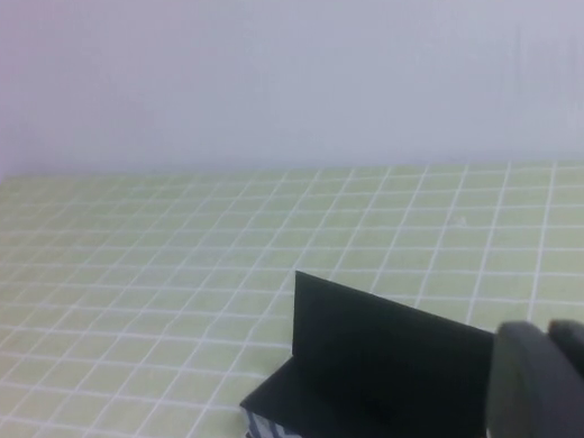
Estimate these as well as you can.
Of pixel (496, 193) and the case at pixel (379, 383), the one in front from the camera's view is the case at pixel (379, 383).
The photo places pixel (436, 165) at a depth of 868 millimetres.
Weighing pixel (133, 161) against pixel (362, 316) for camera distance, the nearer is pixel (362, 316).
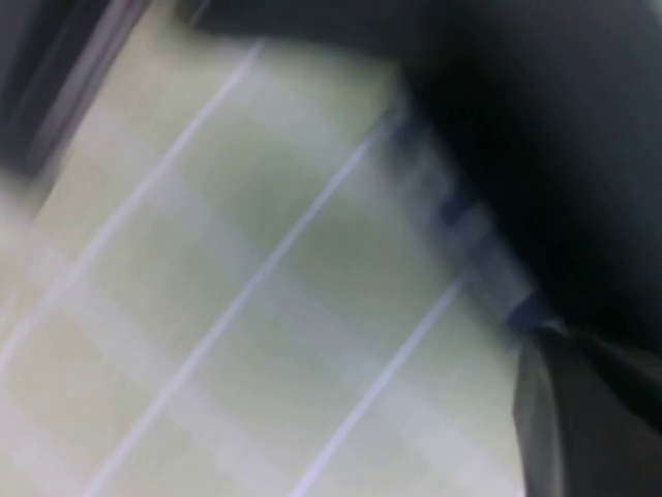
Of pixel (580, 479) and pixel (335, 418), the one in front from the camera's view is pixel (580, 479).
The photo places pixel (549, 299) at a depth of 166 millimetres.
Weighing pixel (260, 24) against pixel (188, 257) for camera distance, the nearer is pixel (260, 24).
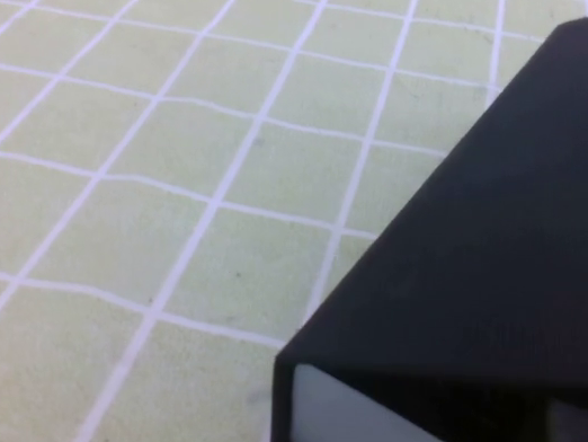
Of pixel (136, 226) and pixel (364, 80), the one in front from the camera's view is pixel (136, 226).
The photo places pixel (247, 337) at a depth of 176 millimetres.
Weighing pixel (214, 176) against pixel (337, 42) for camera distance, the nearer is pixel (214, 176).
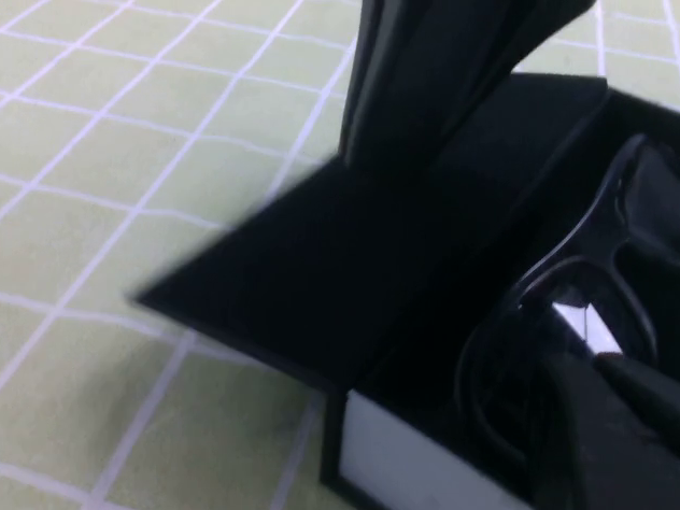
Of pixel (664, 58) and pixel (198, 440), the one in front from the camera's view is pixel (198, 440).
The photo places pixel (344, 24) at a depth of 327 millimetres.
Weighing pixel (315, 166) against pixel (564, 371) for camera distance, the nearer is pixel (564, 371).
